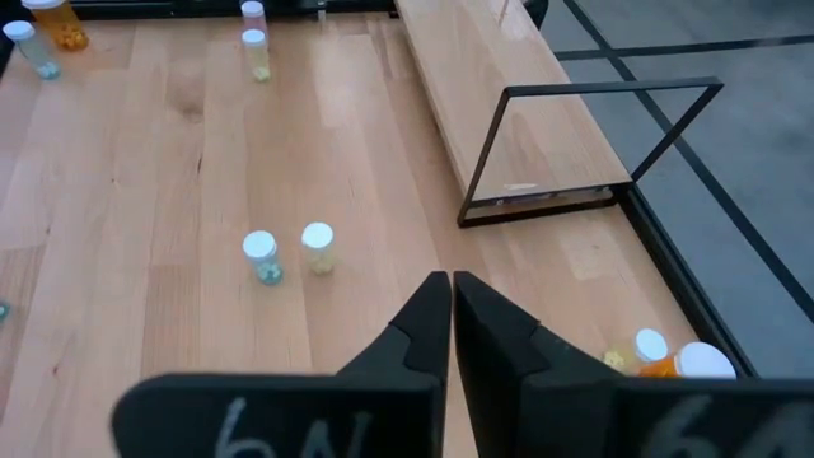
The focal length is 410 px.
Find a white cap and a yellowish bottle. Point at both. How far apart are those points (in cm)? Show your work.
White cap: pixel (702, 361), depth ~ 33.6 cm
Yellowish bottle: pixel (256, 43), depth ~ 52.0 cm
Offset across the image ~ 55.7 cm
Depth offset = 52.0 - 33.6 = 18.4 cm
Total distance = sqrt(offset across the image**2 + depth offset**2) = sqrt(55.7**2 + 18.4**2) = 58.7 cm
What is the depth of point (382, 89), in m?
0.567
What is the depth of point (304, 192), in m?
0.461
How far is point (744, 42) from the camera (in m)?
2.357
